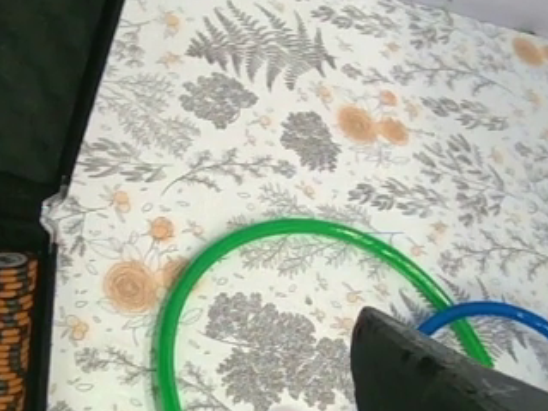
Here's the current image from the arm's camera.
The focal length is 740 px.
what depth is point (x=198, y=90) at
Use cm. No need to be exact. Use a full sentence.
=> The distance from the camera to point (x=198, y=90) is 63 cm.
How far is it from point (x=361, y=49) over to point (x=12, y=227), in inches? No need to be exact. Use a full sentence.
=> The 3D distance between point (x=361, y=49) and point (x=12, y=227) comes to 17 in.
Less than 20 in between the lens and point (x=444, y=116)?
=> No.
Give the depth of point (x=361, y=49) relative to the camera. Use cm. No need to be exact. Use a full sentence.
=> From the lens, point (x=361, y=49) is about 76 cm away.
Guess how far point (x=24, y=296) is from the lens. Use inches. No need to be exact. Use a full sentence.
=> The range from the camera to point (x=24, y=296) is 17 in.
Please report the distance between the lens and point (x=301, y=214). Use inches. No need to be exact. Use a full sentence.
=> Looking through the camera, point (x=301, y=214) is about 25 in away.
